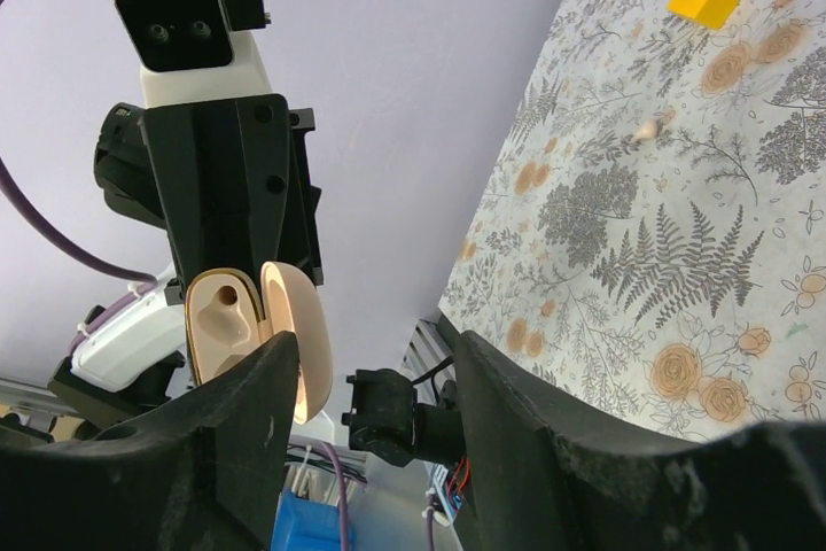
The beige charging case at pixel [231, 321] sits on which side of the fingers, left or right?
Left.
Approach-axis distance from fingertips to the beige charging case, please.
1.1 centimeters.
